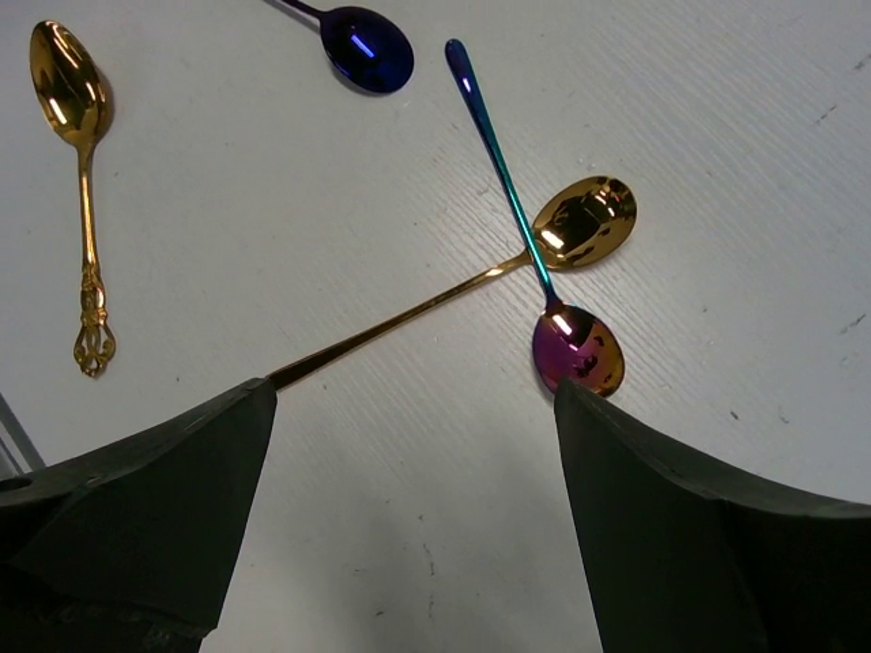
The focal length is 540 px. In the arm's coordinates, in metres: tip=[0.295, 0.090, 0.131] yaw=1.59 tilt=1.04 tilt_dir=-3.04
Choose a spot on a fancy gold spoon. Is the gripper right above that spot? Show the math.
Fancy gold spoon: at (71, 91)
Where the gripper would land: (458, 402)
Error right in the image ≈ -0.222 m
Error up in the image ≈ 0.176 m
Image right, in the arm's axes = (cos(yaw), sin(yaw)) = (cos(1.59), sin(1.59)) = (-0.019, 1.000)
Image up, in the arm's axes = (-sin(yaw), cos(yaw)) = (-1.000, -0.019)
Move = error right × image right + error up × image up = -0.222 × (-0.019, 1.000) + 0.176 × (-1.000, -0.019) = (-0.172, -0.225) m
New position = tip + move = (0.295, 0.090) + (-0.172, -0.225) = (0.123, -0.135) m
Distance to move = √((-0.172)² + (-0.225)²) = 0.283 m
Lined up (within 0.02 m)? 0.283 ≥ 0.02, so no
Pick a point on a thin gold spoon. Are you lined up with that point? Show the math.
Thin gold spoon: at (588, 221)
Where the gripper would land: (458, 402)
Error right in the image ≈ 0.064 m
Error up in the image ≈ 0.083 m
Image right, in the arm's axes = (cos(yaw), sin(yaw)) = (cos(1.59), sin(1.59)) = (-0.019, 1.000)
Image up, in the arm's axes = (-sin(yaw), cos(yaw)) = (-1.000, -0.019)
Move = error right × image right + error up × image up = 0.064 × (-0.019, 1.000) + 0.083 × (-1.000, -0.019) = (-0.084, 0.062) m
New position = tip + move = (0.295, 0.090) + (-0.084, 0.062) = (0.211, 0.152) m
Distance to move = √((-0.084)² + 0.062²) = 0.104 m
Lined up (within 0.02 m)? 0.104 ≥ 0.02, so no
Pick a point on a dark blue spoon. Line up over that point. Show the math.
Dark blue spoon: at (368, 48)
Where the gripper would land: (458, 402)
Error right in the image ≈ -0.047 m
Error up in the image ≈ 0.190 m
Image right, in the arm's axes = (cos(yaw), sin(yaw)) = (cos(1.59), sin(1.59)) = (-0.019, 1.000)
Image up, in the arm's axes = (-sin(yaw), cos(yaw)) = (-1.000, -0.019)
Move = error right × image right + error up × image up = -0.047 × (-0.019, 1.000) + 0.190 × (-1.000, -0.019) = (-0.189, -0.051) m
New position = tip + move = (0.295, 0.090) + (-0.189, -0.051) = (0.106, 0.039) m
Distance to move = √((-0.189)² + (-0.051)²) = 0.196 m
Lined up before the move (within 0.02 m)? 0.196 ≥ 0.02, so no
